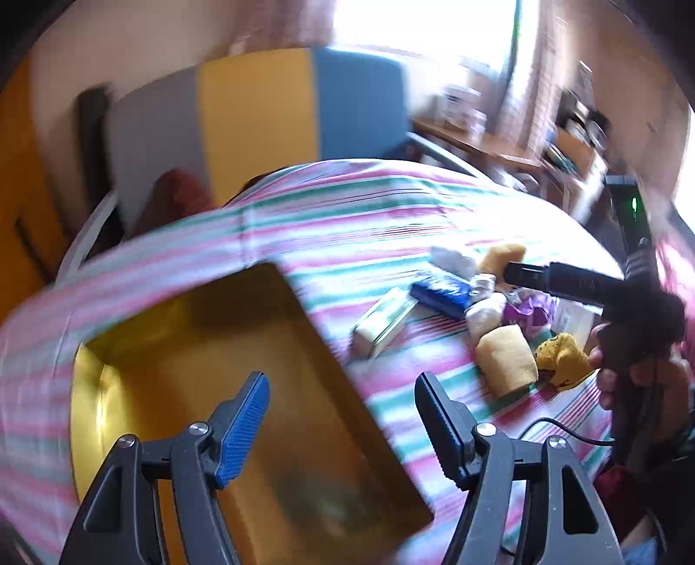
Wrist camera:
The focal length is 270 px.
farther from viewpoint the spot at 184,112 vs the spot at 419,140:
The spot at 419,140
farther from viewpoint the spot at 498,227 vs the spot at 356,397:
The spot at 498,227
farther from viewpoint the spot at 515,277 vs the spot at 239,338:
The spot at 239,338
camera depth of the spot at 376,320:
252 mm
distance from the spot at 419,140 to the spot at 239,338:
987 mm
